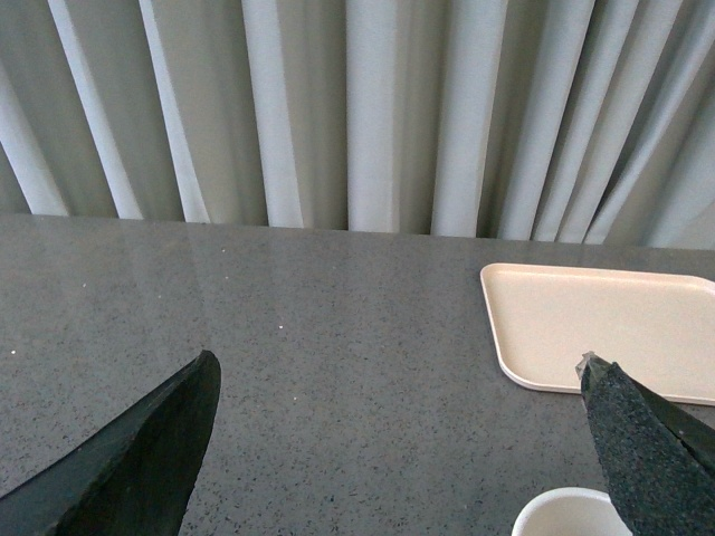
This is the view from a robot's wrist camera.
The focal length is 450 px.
(1) camera to the plate @ (603, 328) distance pls
Use meters. Tell me briefly.
Solution: Roughly 0.496 m.
(2) How far apart, point to point, are the plate @ (603, 328) and the surface at (288, 136)? Use meters. Tell me briefly.
Solution: 0.463 m or so.
(3) Could you check if the surface at (541, 326) is closer to the camera than 1.1 m? Answer yes or no.
Solution: Yes.
(4) Please tell me the depth of the surface at (55, 223) as seen from the camera. Use meters. Tell me briefly.
Solution: Approximately 0.729 m.
(5) Which one's further back, the surface at (447, 245) or the surface at (306, 409)? Answer in a sentence.
Solution: The surface at (447, 245) is the more distant one.
(6) What distance is there between the surface at (306, 409) and the surface at (541, 326)? Use meters. Answer in a sentence.
Solution: It's about 0.280 m.
(7) How far into the scene is the surface at (393, 373), counting from the camera? Use meters. Answer in a sentence.
Solution: That's 0.434 m.
